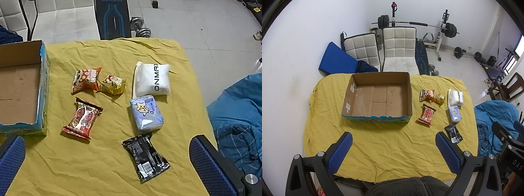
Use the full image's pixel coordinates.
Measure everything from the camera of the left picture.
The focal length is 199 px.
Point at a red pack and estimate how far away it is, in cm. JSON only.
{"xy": [82, 121], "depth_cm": 52.0}
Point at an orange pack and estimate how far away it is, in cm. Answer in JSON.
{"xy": [85, 81], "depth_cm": 57.1}
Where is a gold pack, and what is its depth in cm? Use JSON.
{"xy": [113, 84], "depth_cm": 56.9}
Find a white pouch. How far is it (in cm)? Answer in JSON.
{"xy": [152, 79], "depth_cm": 55.9}
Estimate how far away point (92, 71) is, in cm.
58.4
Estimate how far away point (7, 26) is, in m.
1.141
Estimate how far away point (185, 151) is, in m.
0.490
